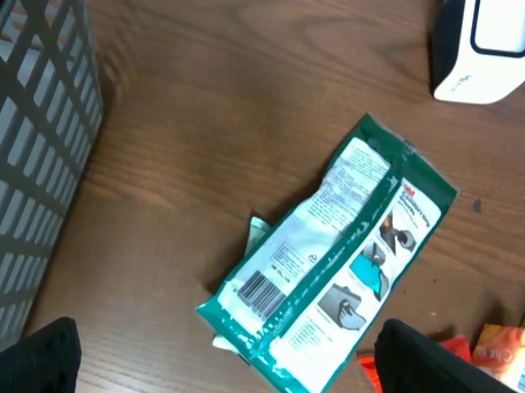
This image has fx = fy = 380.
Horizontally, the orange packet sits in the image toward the right.
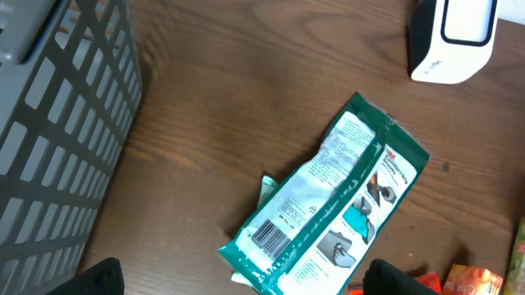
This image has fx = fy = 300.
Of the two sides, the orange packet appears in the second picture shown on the right.
